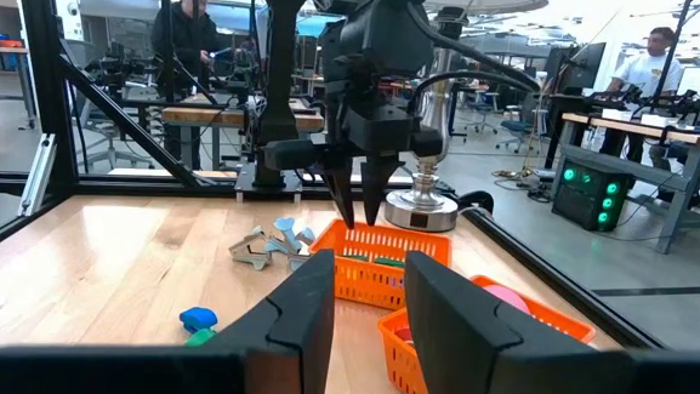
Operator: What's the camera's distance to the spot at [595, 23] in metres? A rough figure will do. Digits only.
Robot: 3.9
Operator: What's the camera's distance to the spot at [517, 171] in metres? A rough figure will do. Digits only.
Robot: 3.9
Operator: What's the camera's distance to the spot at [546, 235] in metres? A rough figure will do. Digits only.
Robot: 2.9
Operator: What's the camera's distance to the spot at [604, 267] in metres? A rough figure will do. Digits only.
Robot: 2.5
